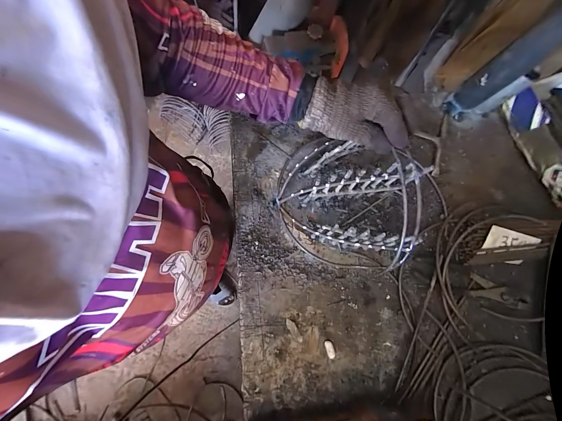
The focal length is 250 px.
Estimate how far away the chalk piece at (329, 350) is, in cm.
38.8
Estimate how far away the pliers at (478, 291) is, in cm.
42.2
